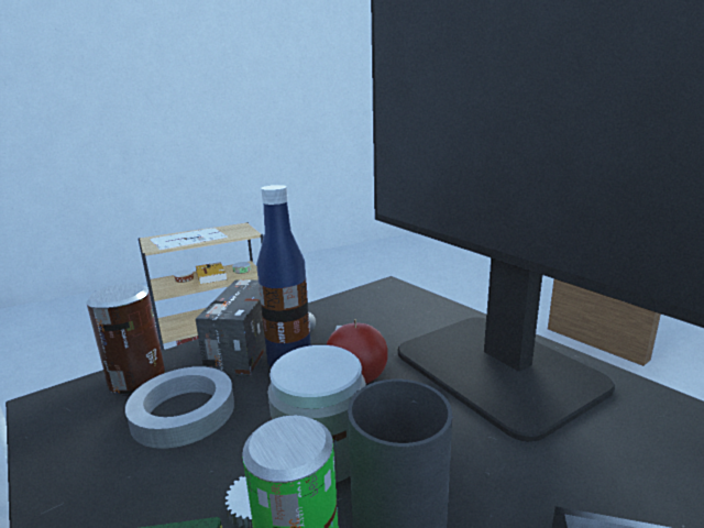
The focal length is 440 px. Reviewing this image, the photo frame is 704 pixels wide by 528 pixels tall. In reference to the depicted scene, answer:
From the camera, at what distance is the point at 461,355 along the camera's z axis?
1.880 ft

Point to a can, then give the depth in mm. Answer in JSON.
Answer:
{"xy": [125, 336], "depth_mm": 506}

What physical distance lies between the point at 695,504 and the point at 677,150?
0.289 metres

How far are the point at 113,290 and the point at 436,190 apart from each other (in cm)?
41.5

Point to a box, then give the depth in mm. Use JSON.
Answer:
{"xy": [232, 330], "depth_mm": 543}

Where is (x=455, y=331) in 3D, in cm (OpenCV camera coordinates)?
(14.8, 9.7, 63.4)

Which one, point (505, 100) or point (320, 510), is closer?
point (320, 510)

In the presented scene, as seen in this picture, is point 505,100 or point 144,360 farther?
point 144,360

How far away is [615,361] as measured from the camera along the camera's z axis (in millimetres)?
2108

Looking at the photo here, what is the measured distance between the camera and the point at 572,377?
52.0cm

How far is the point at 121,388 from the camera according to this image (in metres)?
0.526

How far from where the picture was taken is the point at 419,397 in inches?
13.94

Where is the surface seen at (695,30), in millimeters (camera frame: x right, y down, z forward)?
(245, -166, 316)

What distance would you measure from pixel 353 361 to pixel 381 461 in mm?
121

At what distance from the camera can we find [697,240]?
1.120 ft

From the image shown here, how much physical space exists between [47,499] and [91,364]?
213.9 centimetres

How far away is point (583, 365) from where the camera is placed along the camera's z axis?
1.781ft

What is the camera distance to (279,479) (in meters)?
0.239

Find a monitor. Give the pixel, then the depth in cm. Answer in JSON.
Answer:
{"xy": [542, 176], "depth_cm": 44.3}

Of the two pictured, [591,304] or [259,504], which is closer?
[259,504]
